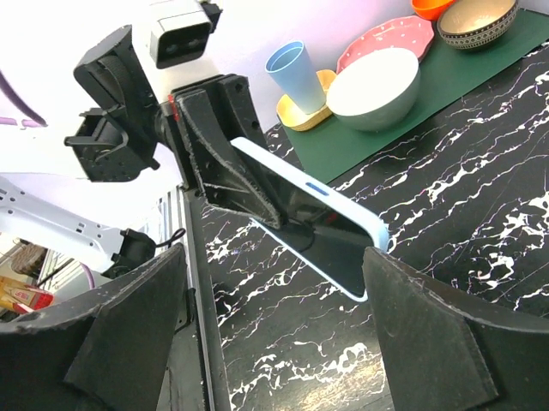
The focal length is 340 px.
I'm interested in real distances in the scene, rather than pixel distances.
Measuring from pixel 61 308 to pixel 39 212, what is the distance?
48.6 cm

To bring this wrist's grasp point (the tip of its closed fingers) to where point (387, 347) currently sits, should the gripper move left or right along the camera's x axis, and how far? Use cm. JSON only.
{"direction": "right", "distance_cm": 4.0}

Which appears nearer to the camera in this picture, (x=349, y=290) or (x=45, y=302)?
(x=349, y=290)

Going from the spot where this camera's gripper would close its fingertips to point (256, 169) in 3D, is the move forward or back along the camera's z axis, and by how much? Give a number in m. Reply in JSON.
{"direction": "forward", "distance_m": 0.105}

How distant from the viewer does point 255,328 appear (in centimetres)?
49.8

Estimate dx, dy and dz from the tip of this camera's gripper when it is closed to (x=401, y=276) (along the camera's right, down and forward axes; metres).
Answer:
(0.040, 0.002, -0.045)

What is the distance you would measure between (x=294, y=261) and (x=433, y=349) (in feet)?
1.472

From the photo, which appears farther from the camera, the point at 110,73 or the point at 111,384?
the point at 110,73

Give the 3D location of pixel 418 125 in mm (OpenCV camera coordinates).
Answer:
(228, -136, 544)

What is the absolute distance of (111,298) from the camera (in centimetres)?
8.8

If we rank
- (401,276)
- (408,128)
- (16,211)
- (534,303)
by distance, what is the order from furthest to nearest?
(408,128) → (16,211) → (534,303) → (401,276)

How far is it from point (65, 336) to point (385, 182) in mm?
501

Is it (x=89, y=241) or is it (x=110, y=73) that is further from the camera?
(x=89, y=241)

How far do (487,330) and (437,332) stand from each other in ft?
0.069

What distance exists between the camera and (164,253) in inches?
5.23

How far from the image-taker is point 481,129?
47.5 centimetres

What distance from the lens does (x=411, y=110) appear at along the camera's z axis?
56.7cm

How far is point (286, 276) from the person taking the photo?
0.521m

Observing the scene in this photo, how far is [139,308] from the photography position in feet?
0.322

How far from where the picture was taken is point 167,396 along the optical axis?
510 millimetres

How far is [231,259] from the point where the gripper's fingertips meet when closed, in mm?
474

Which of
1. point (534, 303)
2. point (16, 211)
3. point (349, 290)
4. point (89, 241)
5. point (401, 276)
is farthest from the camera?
point (89, 241)

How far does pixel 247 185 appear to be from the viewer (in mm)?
259

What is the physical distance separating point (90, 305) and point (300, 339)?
1.322 feet

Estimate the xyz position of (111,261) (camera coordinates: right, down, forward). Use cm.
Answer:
(-26.2, 8.2, 52.4)

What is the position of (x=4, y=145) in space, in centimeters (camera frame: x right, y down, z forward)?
(-28.7, -6.7, 34.9)

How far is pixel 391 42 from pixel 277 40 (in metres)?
0.238
